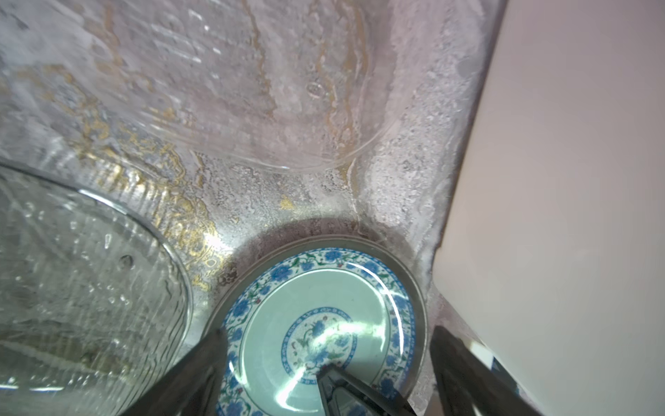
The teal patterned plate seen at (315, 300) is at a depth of 6.3 inches.
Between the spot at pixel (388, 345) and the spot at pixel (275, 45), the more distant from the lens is the spot at pixel (388, 345).
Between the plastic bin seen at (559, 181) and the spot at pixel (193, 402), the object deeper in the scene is the plastic bin seen at (559, 181).
